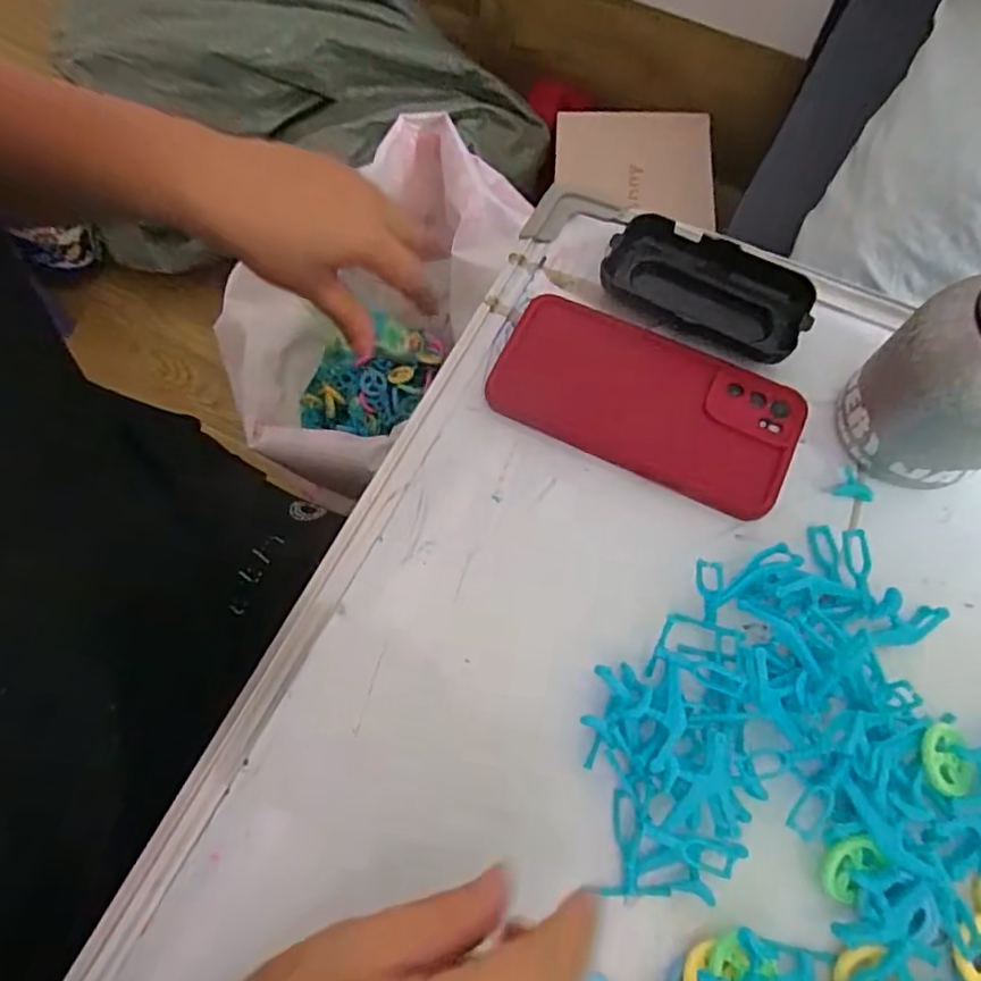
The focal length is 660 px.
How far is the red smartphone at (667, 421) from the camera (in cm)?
35.3
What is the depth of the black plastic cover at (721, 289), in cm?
36.7
